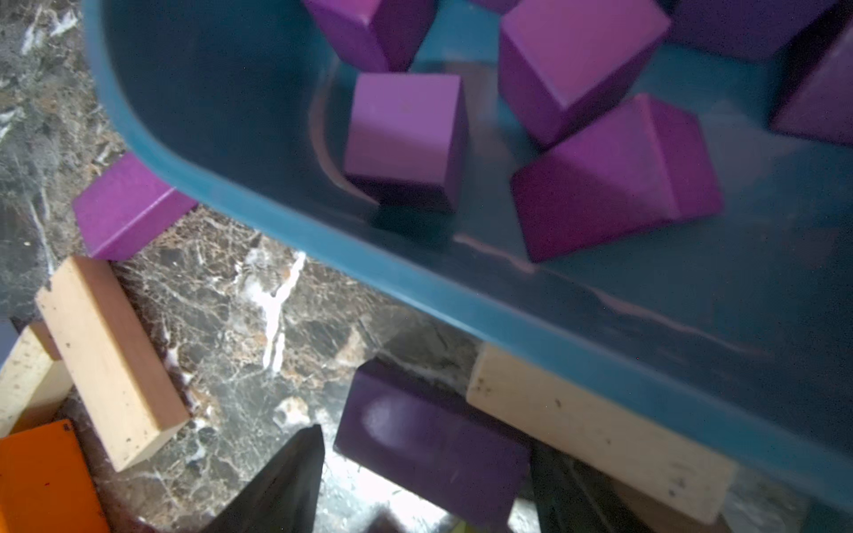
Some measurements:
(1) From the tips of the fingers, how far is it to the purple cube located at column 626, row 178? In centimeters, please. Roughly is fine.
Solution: 9
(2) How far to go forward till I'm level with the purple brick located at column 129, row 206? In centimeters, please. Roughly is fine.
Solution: 6
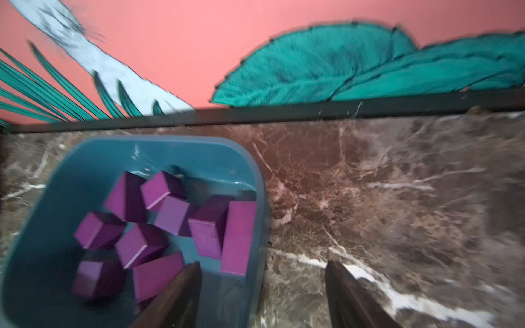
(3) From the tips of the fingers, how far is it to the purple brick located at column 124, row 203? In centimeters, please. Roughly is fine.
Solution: 19
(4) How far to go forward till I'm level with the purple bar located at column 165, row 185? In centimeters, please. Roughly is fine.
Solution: 10
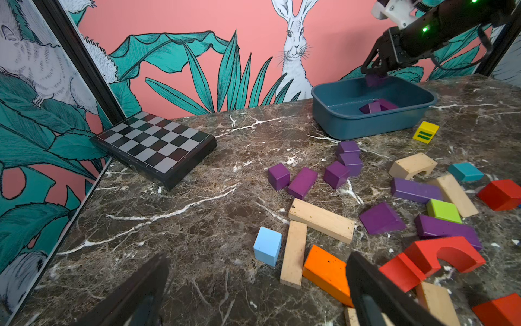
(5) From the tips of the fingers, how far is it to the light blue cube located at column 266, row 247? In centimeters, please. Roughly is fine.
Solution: 14
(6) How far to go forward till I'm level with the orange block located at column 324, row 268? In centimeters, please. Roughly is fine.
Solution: 7
